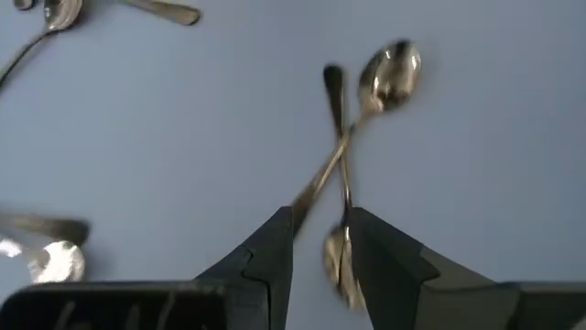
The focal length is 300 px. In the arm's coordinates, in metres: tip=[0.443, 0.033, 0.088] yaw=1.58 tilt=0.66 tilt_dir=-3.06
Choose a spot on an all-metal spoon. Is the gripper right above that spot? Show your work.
All-metal spoon: at (389, 76)
Going straight down, the gripper lands at: (319, 239)
Offset right in the image ≈ 0.053 m
Offset up in the image ≈ 0.111 m
Image right, in the arm's axes = (cos(yaw), sin(yaw)) = (cos(1.58), sin(1.58)) = (-0.009, 1.000)
Image up, in the arm's axes = (-sin(yaw), cos(yaw)) = (-1.000, -0.009)
Move = offset right × image right + offset up × image up = 0.053 × (-0.009, 1.000) + 0.111 × (-1.000, -0.009) = (-0.111, 0.052) m
Goal = tip + move = (0.443, 0.033) + (-0.111, 0.052) = (0.332, 0.085) m
Distance to move = √((-0.111)² + 0.052²) = 0.123 m
Lined up (within 0.02 m)? 0.123 ≥ 0.02, so no
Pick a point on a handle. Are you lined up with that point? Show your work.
Handle: at (181, 14)
Going straight down, the gripper lands at: (319, 239)
Offset right in the image ≈ -0.109 m
Offset up in the image ≈ 0.180 m
Image right, in the arm's axes = (cos(yaw), sin(yaw)) = (cos(1.58), sin(1.58)) = (-0.009, 1.000)
Image up, in the arm's axes = (-sin(yaw), cos(yaw)) = (-1.000, -0.009)
Move = offset right × image right + offset up × image up = -0.109 × (-0.009, 1.000) + 0.180 × (-1.000, -0.009) = (-0.179, -0.111) m
Goal = tip + move = (0.443, 0.033) + (-0.179, -0.111) = (0.264, -0.078) m
Distance to move = √((-0.179)² + (-0.111)²) = 0.211 m
Lined up (within 0.02 m)? 0.211 ≥ 0.02, so no
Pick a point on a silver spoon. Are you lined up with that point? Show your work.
Silver spoon: at (61, 17)
Going straight down, the gripper lands at: (319, 239)
Offset right in the image ≈ -0.203 m
Offset up in the image ≈ 0.173 m
Image right, in the arm's axes = (cos(yaw), sin(yaw)) = (cos(1.58), sin(1.58)) = (-0.009, 1.000)
Image up, in the arm's axes = (-sin(yaw), cos(yaw)) = (-1.000, -0.009)
Move = offset right × image right + offset up × image up = -0.203 × (-0.009, 1.000) + 0.173 × (-1.000, -0.009) = (-0.171, -0.205) m
Goal = tip + move = (0.443, 0.033) + (-0.171, -0.205) = (0.272, -0.172) m
Distance to move = √((-0.171)² + (-0.205)²) = 0.267 m
Lined up (within 0.02 m)? 0.267 ≥ 0.02, so no
